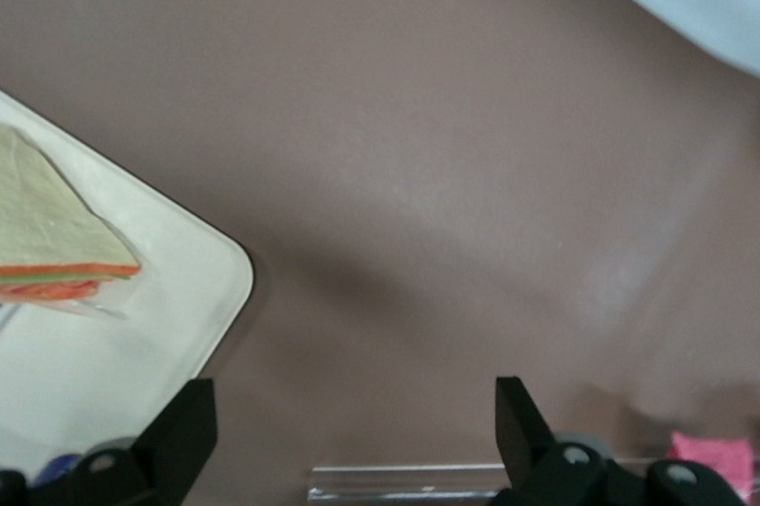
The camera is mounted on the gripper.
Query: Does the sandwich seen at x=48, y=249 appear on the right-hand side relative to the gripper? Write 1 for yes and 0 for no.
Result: 0
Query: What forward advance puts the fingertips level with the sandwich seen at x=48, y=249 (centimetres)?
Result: 22.3 cm
